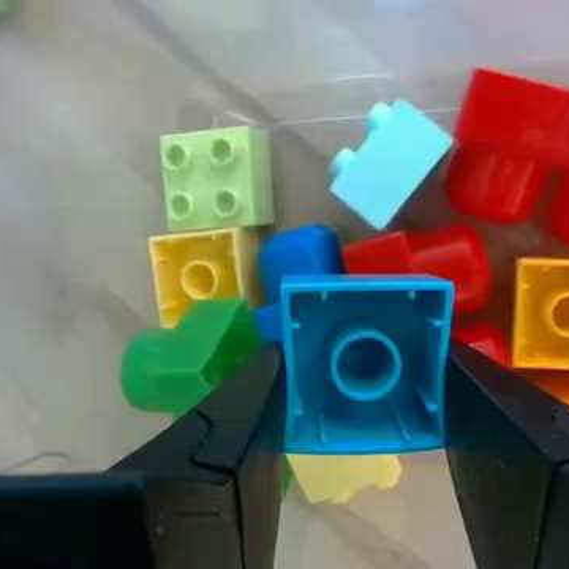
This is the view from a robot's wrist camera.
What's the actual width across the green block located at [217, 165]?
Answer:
Around 3.5 centimetres across.
